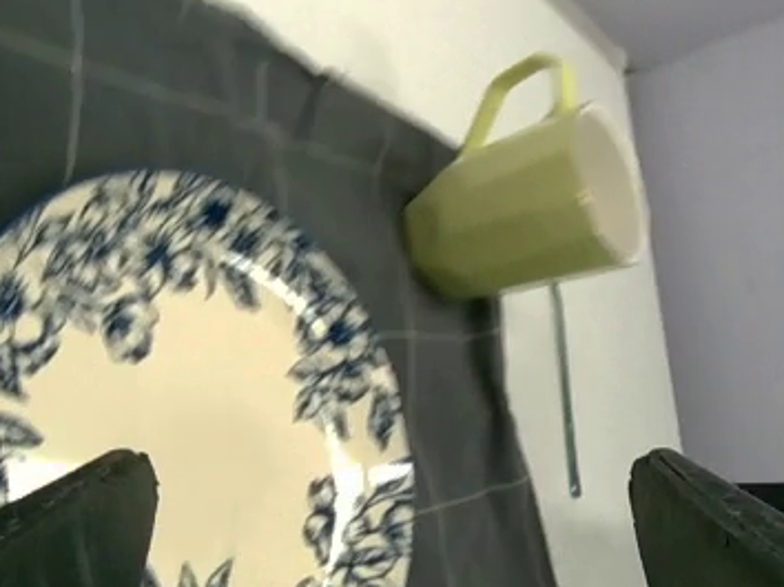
Input: How wide is the mug near 541,202, for grasping purposes?
Output: 0.110 m
Input: How far off is the mug near 541,202 from whoever took this picture?
Output: 0.409 m
